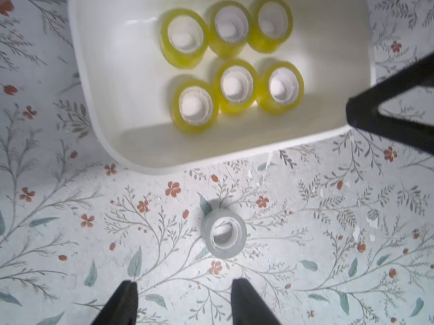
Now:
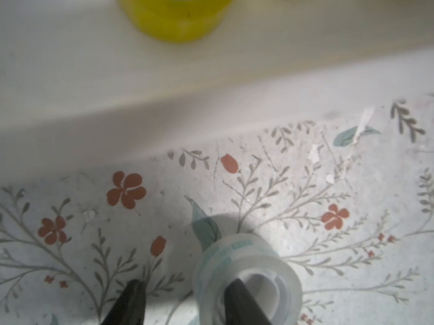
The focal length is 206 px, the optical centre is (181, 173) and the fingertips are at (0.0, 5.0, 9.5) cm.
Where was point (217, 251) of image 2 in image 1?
[211, 215]
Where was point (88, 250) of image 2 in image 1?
[156, 215]
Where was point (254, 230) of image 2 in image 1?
[227, 207]
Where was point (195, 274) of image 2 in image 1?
[202, 227]
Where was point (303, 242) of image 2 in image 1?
[249, 213]
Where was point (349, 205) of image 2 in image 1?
[268, 196]
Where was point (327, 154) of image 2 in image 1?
[255, 174]
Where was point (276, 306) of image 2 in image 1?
[236, 238]
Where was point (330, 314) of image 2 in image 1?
[266, 251]
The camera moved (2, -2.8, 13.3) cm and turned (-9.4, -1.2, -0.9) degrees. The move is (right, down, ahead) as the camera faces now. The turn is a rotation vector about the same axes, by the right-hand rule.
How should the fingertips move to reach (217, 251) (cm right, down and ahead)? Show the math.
Match in image 1: (211, 215)
Lens distortion: small
Without the rotation = (211, 215) rotated by (9.4, 1.2, 0.9) degrees = (214, 181)
Parallax in y = 181 - 251 = -70 px
Pixels from centre = 181 - 173 = 8 px
Depth = (focal length · move down - pixels from centre · move ahead) / parallax = (206 · (-2.8) - 8 · 13.3) / (-70) = (-576.8 - 106.4) / (-70) = -683.2 / (-70) = 9.8 cm
Right of the camera ≈ 1.7 cm
Down from the camera ≈ 3.5 cm
From the fingertips = (right, down, depth) - fingertips = (1.7, 3.5, 9.8) - (0.0, 5.0, 9.5) = (1.7, -1.5, 0.3) cm
Is that point where the fingertips would close? maybe
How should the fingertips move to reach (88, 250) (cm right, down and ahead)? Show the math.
Match in image 1: (156, 215)
Lens distortion: small
Without the rotation = (156, 215) rotated by (9.4, 1.2, 0.9) degrees = (160, 180)
Parallax in x = 160 - 88 = 72 px
Pixels from centre = 160 - 181 = -21 px
Depth = (focal length · move right - pixels from centre · move ahead) / parallax = (206 · 2 - (-21) · 13.3) / 72 = (412 - (-279.3)) / 72 = 691.3 / 72 = 9.6 cm
Right of the camera ≈ -4.3 cm
Down from the camera ≈ 3.4 cm
From the fingertips = (right, down, depth) - fingertips = (-4.3, 3.4, 9.6) - (0.0, 5.0, 9.5) = (-4.3, -1.6, 0.1) cm
Is that point where the fingertips would close? maybe
